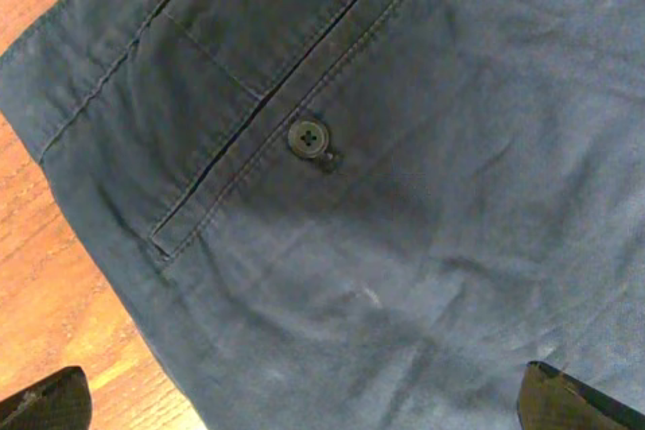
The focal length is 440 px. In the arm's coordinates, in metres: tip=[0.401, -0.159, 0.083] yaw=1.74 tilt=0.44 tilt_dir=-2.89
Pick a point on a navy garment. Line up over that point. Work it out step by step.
Navy garment: pixel (348, 291)
Where the gripper would land: (309, 334)
Offset right in the picture: about 0.015 m
Offset up in the picture: about 0.017 m
Picture right, in the arm's axes = (cos(yaw), sin(yaw)) = (cos(1.74), sin(1.74)) = (-0.168, 0.986)
Picture up, in the arm's axes = (-sin(yaw), cos(yaw)) = (-0.986, -0.168)
Move = offset right * picture right + offset up * picture up = 0.015 * (-0.168, 0.986) + 0.017 * (-0.986, -0.168) = (-0.019, 0.012) m
Goal = tip + move = (0.401, -0.159) + (-0.019, 0.012) = (0.382, -0.147) m
Distance to move = sqrt((-0.019)^2 + 0.012^2) = 0.022 m
Lined up already (within 0.02 m)? 0.022 >= 0.02, so no
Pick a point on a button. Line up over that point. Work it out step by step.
Button: pixel (309, 132)
Where the gripper would land: (309, 334)
Offset right in the picture: about 0.000 m
Offset up in the picture: about 0.077 m
Picture right, in the arm's axes = (cos(yaw), sin(yaw)) = (cos(1.74), sin(1.74)) = (-0.168, 0.986)
Picture up, in the arm's axes = (-sin(yaw), cos(yaw)) = (-0.986, -0.168)
Move = offset right * picture right + offset up * picture up = 0.000 * (-0.168, 0.986) + 0.077 * (-0.986, -0.168) = (-0.076, -0.013) m
Goal = tip + move = (0.401, -0.159) + (-0.076, -0.013) = (0.325, -0.172) m
Distance to move = sqrt((-0.076)^2 + (-0.013)^2) = 0.077 m
Lined up already (within 0.02 m)? 0.077 >= 0.02, so no
